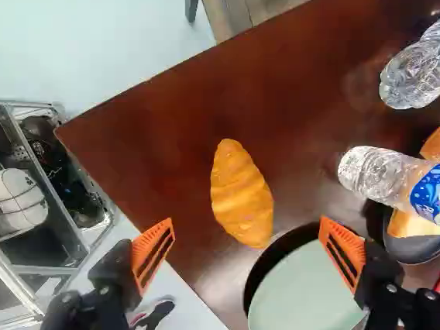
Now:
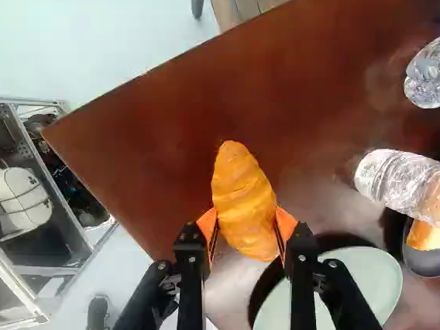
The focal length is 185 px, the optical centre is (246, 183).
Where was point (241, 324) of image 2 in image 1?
[238, 310]
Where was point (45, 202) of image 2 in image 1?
[41, 203]
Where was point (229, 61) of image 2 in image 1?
[224, 69]
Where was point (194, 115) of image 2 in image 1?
[193, 117]
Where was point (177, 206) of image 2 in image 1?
[177, 199]
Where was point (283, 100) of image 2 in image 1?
[272, 103]
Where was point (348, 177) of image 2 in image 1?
[332, 171]
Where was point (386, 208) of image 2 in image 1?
[367, 200]
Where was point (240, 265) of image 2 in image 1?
[236, 251]
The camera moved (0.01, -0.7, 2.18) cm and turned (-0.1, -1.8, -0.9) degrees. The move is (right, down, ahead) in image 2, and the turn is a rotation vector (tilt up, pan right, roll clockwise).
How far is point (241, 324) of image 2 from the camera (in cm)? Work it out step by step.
Match in image 1: (238, 310)
Lens distortion: small
Corrected for the turn = (238, 310) rotated by (0.1, 1.8, 0.9) degrees = (242, 309)
Parallax in y = 309 - 324 = -15 px
Pixels from centre = 309 - 183 = 126 px
Depth = (focal length · move down - pixels from centre · move ahead) / parallax = (185 · (-0.7) - 126 · 2.18) / (-15) = (-129.5 - 274.68) / (-15) = -404.18 / (-15) = 26.9 cm
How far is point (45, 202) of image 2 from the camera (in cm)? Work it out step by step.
Match in image 1: (41, 203)
Lens distortion: too large to triangulate
Estimated depth ≈ 50.3 cm
